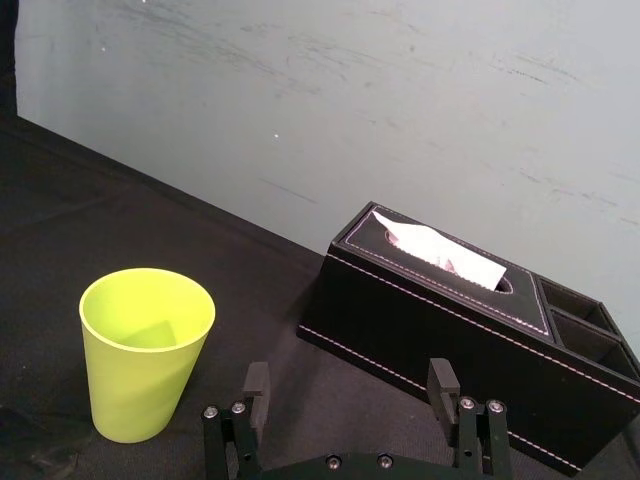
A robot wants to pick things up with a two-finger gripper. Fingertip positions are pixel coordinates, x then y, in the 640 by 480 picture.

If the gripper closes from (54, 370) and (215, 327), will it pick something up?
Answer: Yes

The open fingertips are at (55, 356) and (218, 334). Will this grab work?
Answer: Yes

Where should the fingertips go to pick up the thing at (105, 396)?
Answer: [[53, 345], [225, 350]]

